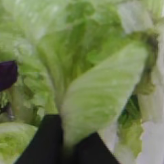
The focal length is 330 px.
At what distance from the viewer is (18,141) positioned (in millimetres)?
166

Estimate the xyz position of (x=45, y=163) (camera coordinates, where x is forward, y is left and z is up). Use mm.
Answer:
(87, 9, -21)

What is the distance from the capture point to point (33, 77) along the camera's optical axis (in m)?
0.143

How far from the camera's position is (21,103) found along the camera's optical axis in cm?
15.7

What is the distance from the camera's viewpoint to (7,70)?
0.153 metres

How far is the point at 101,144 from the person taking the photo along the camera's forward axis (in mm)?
97

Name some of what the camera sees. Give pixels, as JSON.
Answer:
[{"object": "pale green lettuce leaf", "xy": [104, 91]}]

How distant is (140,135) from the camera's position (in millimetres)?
170

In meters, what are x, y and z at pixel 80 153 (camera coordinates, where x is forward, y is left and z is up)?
(0.094, 0.001, -0.020)

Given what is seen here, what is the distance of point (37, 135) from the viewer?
10.2 cm

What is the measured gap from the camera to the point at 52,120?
0.113 m
